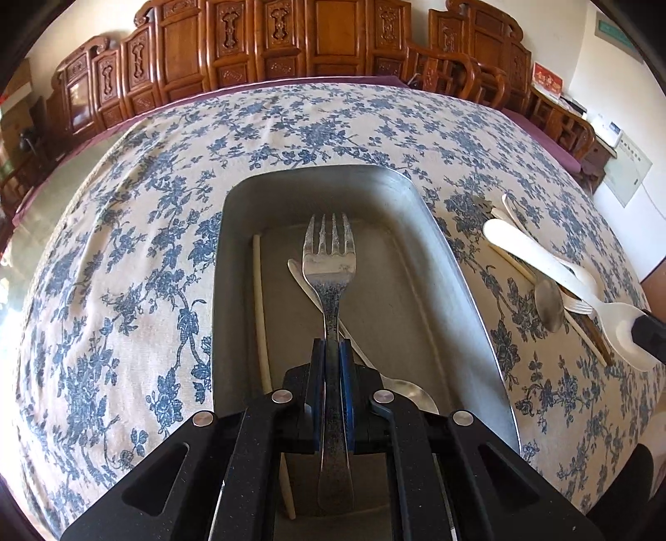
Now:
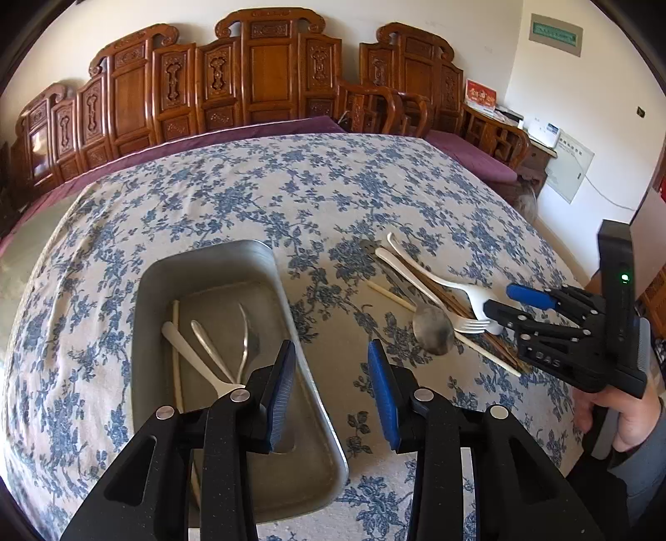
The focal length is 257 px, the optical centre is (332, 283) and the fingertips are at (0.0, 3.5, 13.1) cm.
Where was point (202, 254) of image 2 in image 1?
[316, 175]
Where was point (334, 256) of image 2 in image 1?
[451, 207]
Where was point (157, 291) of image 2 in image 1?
[243, 218]
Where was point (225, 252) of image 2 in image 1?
[344, 176]
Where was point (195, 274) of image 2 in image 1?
[296, 201]
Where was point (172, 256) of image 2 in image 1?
[273, 173]
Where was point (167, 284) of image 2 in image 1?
[256, 209]
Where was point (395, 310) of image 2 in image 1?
[516, 277]
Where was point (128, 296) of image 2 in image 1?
[192, 227]
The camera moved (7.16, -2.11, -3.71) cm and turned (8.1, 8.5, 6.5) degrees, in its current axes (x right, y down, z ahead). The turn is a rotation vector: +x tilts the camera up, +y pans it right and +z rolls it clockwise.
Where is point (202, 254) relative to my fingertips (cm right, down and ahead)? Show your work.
In image 1: (316, 175)
Lens distortion: too large to triangulate
Depth by eye ≈ 20.5 cm
Right of the camera ≈ -11.5 cm
Down from the camera ≈ -2.5 cm
Offset = (right, down, depth) - fingertips = (-11.5, -2.5, 20.5) - (0.0, 3.5, 13.1) = (-11.5, -6.0, 7.4) cm
Between the fingers? no
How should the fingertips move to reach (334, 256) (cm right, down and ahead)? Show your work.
In image 1: (451, 207)
Lens distortion: too large to triangulate
Depth by eye ≈ 28.4 cm
Right of the camera = (x - centre x) * depth / focal length = (334 - 332) * 28.4 / 257 = 0.2 cm
Down from the camera = (y - centre y) * depth / focal length = (256 - 283) * 28.4 / 257 = -3.0 cm
Offset = (right, down, depth) - fingertips = (0.2, -3.0, 28.4) - (0.0, 3.5, 13.1) = (0.2, -6.5, 15.3) cm
Between the fingers? no
